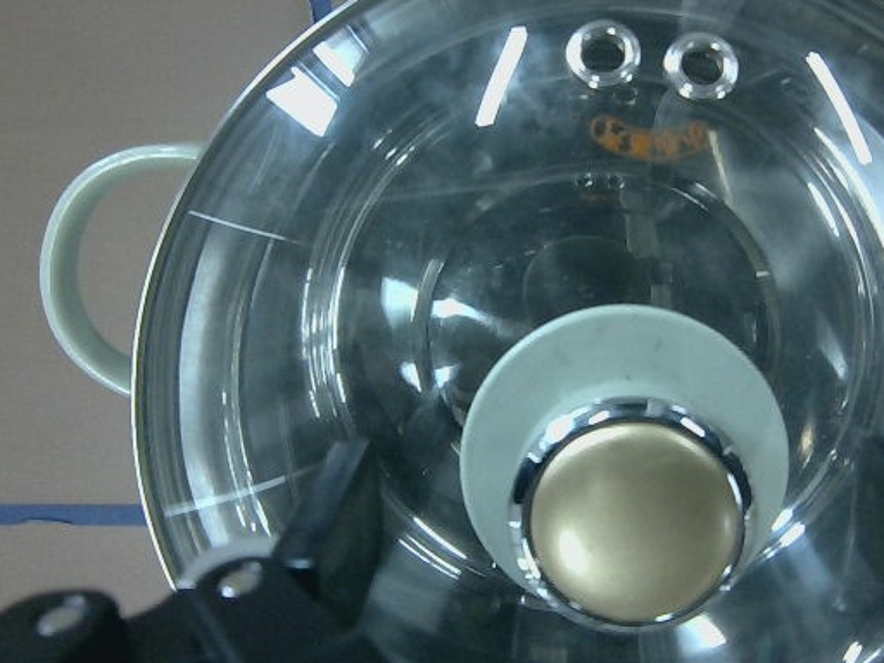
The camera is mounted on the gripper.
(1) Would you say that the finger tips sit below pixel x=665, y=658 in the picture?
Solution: No.
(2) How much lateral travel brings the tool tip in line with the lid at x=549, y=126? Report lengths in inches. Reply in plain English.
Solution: The arm's lateral step to align the jaws with the lid at x=549, y=126 is 0.6 in left.
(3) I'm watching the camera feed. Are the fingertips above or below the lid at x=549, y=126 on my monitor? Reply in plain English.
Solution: The fingertips appear below the lid at x=549, y=126 in the frame.
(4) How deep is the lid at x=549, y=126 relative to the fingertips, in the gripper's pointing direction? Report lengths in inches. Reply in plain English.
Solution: The axial distance from the jaws to the lid at x=549, y=126 is 2.2 in.
